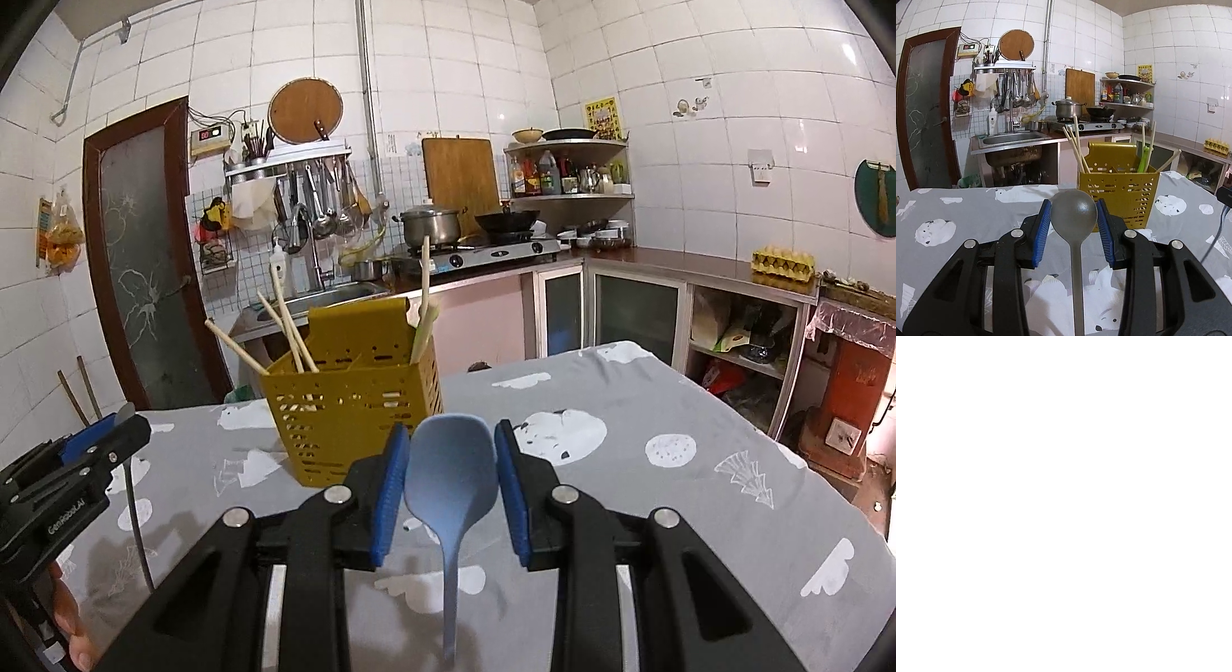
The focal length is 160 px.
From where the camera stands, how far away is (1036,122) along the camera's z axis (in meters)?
1.467

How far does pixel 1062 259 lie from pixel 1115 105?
2209 millimetres

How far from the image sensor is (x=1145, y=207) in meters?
0.283

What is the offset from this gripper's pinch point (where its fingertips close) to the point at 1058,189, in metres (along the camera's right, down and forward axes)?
(-0.022, 0.029, 0.318)

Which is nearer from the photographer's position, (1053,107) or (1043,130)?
(1043,130)

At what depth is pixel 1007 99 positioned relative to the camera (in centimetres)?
108.2

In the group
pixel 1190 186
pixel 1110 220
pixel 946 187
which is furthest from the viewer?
pixel 946 187

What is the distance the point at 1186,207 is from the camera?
0.339 m

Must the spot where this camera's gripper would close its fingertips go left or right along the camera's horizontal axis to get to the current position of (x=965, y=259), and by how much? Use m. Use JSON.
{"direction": "left", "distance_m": 0.053}

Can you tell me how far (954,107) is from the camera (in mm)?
1113

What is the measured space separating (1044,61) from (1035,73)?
171 millimetres

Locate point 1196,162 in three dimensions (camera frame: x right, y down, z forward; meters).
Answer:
(1.452, -0.050, 1.299)

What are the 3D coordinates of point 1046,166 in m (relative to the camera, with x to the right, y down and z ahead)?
(-0.155, -0.012, 1.375)

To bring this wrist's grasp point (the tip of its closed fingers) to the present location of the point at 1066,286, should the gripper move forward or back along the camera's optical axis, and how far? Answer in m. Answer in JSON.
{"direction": "forward", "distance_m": 0.056}

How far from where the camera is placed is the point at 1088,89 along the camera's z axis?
5.811 ft

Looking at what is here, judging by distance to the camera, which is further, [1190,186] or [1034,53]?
[1034,53]

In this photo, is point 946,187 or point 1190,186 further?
point 946,187

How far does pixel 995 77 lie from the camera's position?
3.677ft

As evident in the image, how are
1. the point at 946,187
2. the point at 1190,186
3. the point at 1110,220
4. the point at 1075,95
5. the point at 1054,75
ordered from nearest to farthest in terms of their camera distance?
the point at 1110,220, the point at 1190,186, the point at 946,187, the point at 1054,75, the point at 1075,95

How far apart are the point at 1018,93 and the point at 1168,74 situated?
1829mm

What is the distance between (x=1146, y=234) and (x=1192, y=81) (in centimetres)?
200.4

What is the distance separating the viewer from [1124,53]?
1.898 meters

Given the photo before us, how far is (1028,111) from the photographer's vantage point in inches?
58.42

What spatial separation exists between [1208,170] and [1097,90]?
1.653 m

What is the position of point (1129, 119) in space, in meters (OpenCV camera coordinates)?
(0.935, -0.700, 2.084)

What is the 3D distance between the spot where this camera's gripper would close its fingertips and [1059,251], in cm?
16.8

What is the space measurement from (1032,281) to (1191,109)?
6.945ft
